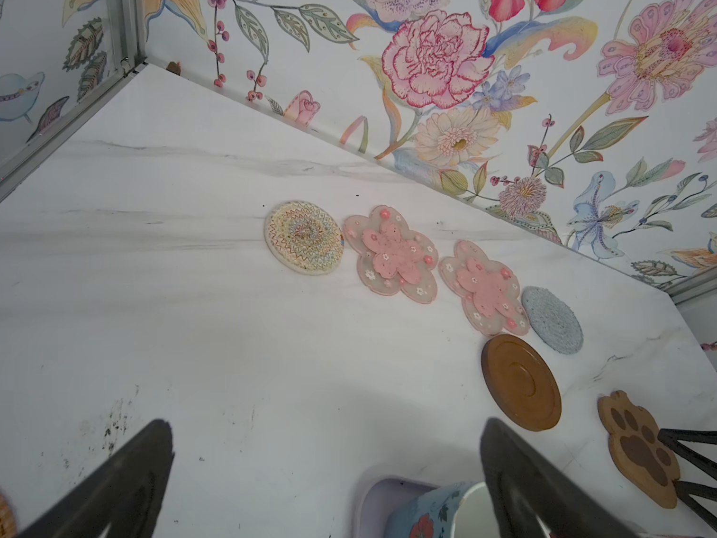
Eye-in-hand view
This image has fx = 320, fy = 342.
**Give the depth of the point at [162, 60] relative to the camera. (in cm) Roughly is fine. Number only.**
48

**Give the depth of the point at [704, 156] relative to the camera. (in cm) Roughly is fine. Number only.**
59

**Give the depth of the point at [569, 526] relative to the camera. (in cm) Roughly is fine. Number only.**
7

**Give the depth of the point at [41, 92] relative to the camera. (in cm) Roughly is fine. Number only.**
34

